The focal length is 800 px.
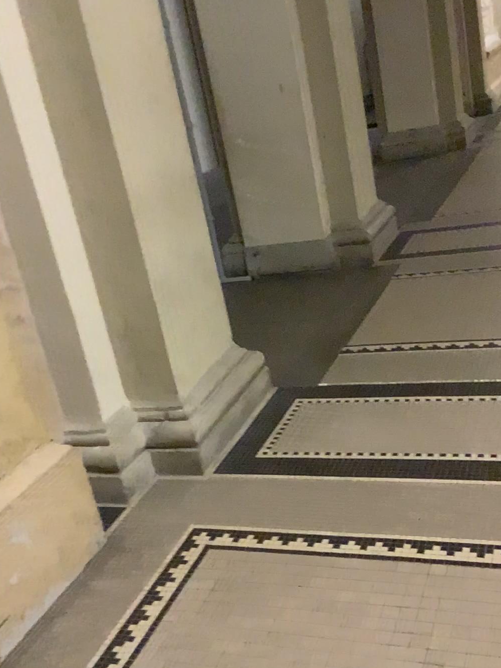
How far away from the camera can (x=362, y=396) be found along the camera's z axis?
3211mm

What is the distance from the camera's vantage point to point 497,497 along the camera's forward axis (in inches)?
92.3

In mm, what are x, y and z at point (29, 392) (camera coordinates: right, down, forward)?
(-652, 173, 2360)

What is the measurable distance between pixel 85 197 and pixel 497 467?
1.61m

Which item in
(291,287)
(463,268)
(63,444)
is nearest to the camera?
(63,444)

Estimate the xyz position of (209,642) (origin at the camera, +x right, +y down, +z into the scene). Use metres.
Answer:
(-0.10, 0.78, 2.00)

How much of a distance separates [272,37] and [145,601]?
358 centimetres

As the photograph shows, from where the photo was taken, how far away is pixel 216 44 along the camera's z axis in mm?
4874

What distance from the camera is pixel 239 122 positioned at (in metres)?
4.99

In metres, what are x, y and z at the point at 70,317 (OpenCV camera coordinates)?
(-0.61, -0.06, 2.71)

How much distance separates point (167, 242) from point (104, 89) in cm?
59

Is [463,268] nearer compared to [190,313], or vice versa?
[190,313]

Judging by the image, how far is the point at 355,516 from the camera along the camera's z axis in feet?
7.96

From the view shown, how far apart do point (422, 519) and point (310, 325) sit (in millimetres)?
1990

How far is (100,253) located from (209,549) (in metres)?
1.07

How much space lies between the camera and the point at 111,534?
8.44ft

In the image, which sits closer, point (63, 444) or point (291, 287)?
point (63, 444)

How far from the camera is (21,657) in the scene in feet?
6.87

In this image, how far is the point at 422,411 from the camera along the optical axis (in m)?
2.98

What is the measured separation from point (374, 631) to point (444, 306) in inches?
94.2

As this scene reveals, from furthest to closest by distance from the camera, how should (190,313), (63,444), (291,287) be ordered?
(291,287) → (190,313) → (63,444)

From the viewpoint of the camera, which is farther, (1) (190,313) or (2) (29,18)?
(1) (190,313)

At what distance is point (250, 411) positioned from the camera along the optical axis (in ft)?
10.5
